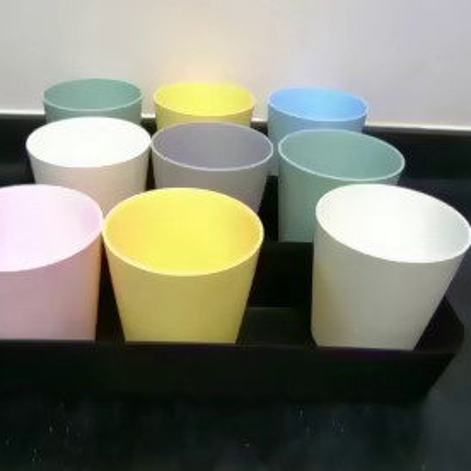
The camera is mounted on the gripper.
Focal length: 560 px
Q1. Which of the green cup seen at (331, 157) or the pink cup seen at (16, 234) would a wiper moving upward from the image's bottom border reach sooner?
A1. The pink cup.

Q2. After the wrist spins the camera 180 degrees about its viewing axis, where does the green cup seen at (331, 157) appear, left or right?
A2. Left.

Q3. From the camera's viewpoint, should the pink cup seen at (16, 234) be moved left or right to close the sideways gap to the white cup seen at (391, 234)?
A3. Right.

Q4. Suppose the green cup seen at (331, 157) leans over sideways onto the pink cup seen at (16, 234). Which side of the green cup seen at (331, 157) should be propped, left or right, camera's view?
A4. Left.

